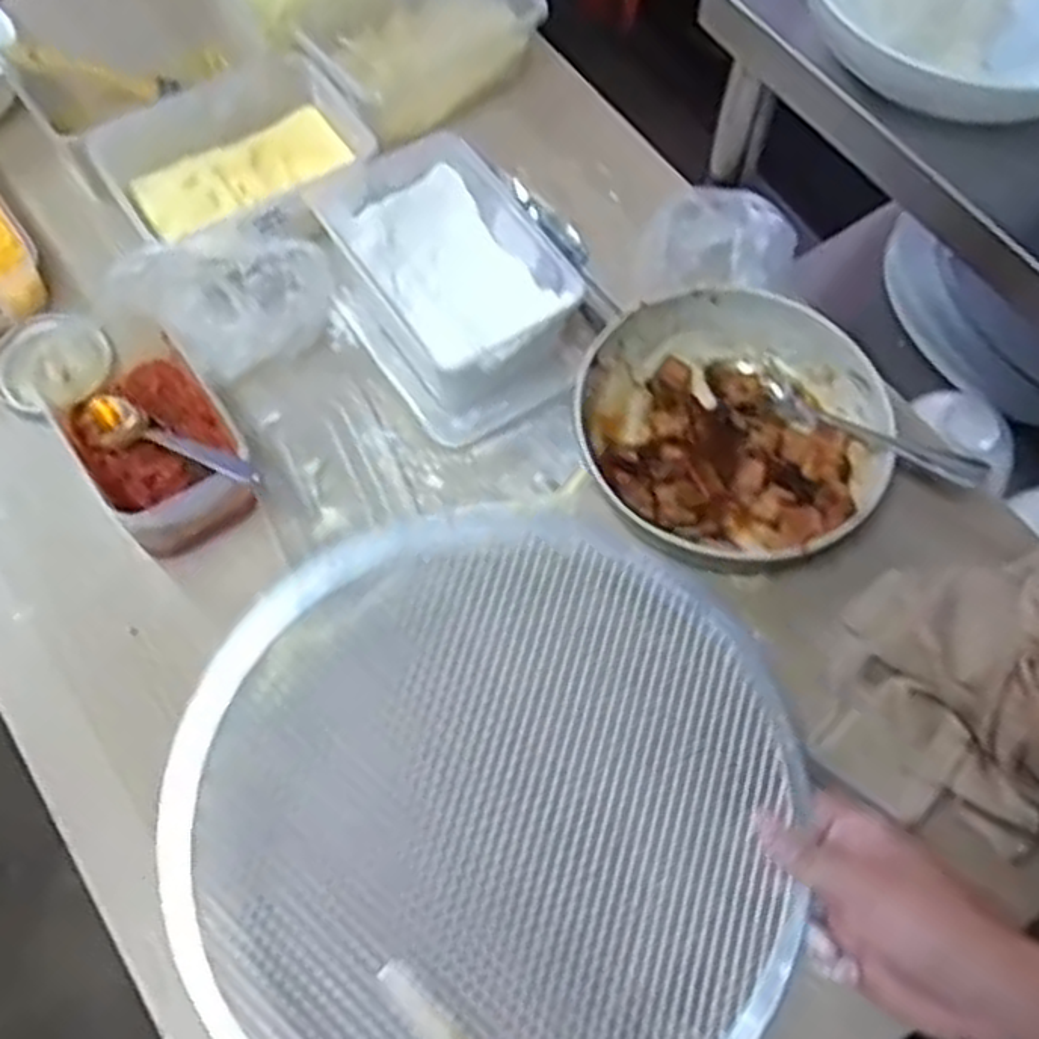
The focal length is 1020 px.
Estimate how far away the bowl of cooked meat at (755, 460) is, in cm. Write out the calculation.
Edge pixels: (584, 465), (988, 465)
Real size across the line of sight ≈ 26.3 cm
Size in pixels = 988 - 584 = 404 px
Depth = focal length × real size / size in pixels = 1020 × 26.3 / 404 = 66.4 cm
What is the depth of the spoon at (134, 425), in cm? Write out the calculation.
Edge pixels: (81, 424), (257, 472)
Real size across the line of sight ≈ 11.3 cm
Size in pixels = √((257 - 81)² + (472 - 424)²) = 182 px
Depth = focal length × real size / size in pixels = 1020 × 11.3 / 182 = 63.3 cm
